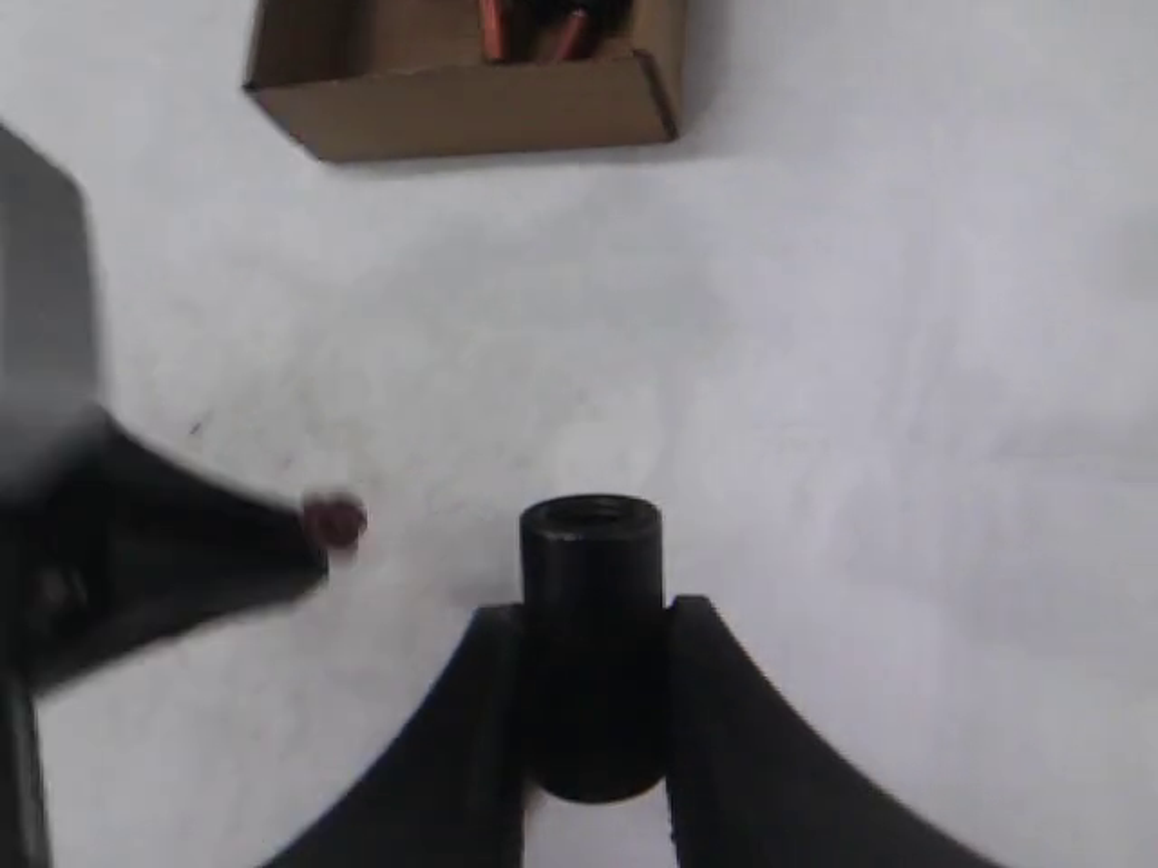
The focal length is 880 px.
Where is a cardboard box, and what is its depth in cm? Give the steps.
Pixel: (462, 109)
Edges: (243, 81), (681, 81)
Span in the image = 681 - 243 = 438 px
Real span ≈ 15.5 cm
Distance from the camera = focal length × real span / span in the image = 880 × 15.5 / 438 = 31.1 cm
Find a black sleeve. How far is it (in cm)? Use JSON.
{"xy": [592, 552], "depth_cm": 10.0}
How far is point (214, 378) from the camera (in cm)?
34.4
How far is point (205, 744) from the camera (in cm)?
30.2
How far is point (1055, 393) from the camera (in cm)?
25.0
